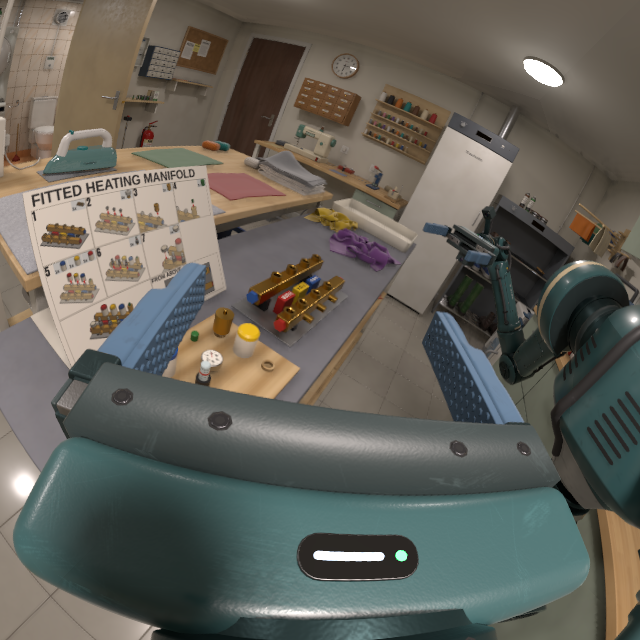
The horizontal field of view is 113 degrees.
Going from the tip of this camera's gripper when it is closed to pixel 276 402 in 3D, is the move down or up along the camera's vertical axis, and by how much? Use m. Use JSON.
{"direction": "down", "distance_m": 0.024}

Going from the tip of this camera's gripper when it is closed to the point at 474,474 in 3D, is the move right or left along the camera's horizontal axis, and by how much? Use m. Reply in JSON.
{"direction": "right", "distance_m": 0.032}

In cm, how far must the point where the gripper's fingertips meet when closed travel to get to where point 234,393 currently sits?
9.3

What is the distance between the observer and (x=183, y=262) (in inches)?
24.88

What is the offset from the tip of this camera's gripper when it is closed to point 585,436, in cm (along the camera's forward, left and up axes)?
(10.8, -29.4, -13.6)

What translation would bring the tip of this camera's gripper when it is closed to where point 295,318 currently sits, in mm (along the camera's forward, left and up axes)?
(552, 54, -3)

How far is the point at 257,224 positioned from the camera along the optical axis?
321.7cm

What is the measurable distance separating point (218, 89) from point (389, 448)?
4651 millimetres

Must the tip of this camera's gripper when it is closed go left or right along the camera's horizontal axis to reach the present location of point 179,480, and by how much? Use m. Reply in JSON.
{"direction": "left", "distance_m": 0.023}

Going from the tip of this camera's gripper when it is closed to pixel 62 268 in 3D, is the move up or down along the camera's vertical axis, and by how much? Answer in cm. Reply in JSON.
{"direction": "up", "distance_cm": 7.3}

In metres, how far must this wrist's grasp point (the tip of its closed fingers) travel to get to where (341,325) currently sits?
0.692

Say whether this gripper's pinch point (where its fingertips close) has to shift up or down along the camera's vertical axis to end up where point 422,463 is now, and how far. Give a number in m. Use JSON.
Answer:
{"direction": "down", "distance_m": 0.035}

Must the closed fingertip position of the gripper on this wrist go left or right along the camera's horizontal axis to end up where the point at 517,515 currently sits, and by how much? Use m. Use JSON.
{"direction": "right", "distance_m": 0.039}

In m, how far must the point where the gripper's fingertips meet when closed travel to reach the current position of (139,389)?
0.104

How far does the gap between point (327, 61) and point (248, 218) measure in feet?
9.617

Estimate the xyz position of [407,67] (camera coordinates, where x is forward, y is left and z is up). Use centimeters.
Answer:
(248.6, -87.3, 252.1)

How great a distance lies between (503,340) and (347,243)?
0.774 m

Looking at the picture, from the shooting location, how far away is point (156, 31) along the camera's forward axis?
6.768ft

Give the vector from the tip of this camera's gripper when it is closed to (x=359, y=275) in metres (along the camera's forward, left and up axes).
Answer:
(0.981, -0.139, 0.150)

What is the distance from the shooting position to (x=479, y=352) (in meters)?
0.127
